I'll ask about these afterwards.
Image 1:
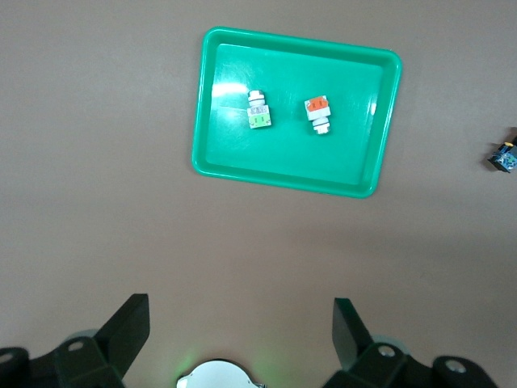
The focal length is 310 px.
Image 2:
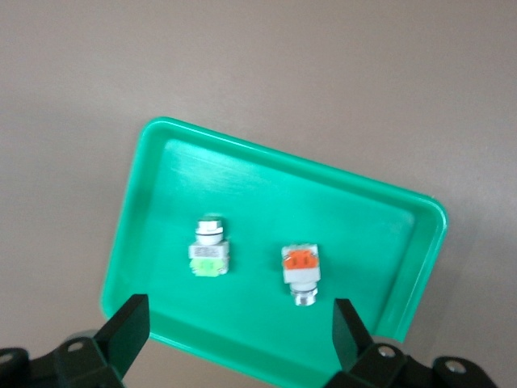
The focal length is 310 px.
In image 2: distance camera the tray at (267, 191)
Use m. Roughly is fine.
approx. 0.35 m

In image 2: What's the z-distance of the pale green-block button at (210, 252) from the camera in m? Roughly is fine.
approx. 0.34 m

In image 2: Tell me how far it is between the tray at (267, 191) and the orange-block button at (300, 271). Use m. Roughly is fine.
approx. 0.09 m

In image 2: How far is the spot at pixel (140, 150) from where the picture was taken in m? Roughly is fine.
approx. 0.34 m

